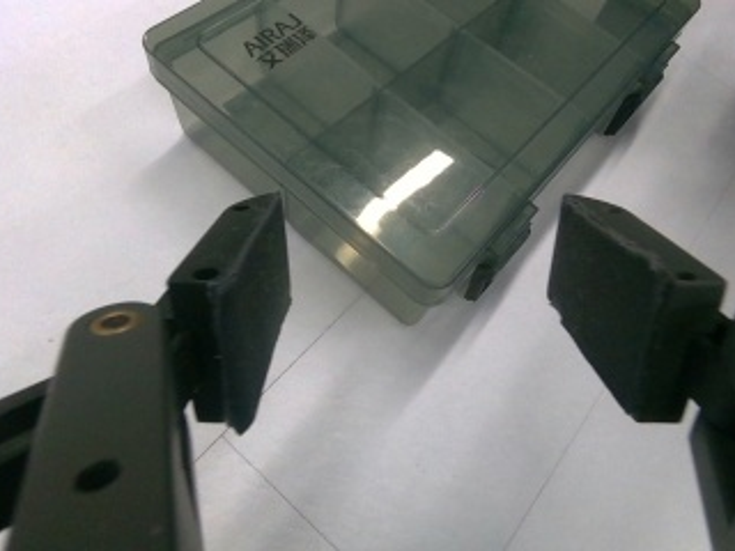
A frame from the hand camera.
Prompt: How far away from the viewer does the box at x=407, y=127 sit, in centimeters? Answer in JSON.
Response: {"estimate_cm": 17.2}

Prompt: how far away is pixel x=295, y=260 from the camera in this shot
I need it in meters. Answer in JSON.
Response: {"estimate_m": 0.193}

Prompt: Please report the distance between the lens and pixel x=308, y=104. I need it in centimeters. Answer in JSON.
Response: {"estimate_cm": 17.0}

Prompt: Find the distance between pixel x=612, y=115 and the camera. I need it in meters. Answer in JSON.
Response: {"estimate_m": 0.220}

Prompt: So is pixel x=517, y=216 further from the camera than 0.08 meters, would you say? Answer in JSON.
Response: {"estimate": true}

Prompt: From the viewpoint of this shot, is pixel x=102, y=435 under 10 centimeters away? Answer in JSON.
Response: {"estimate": true}

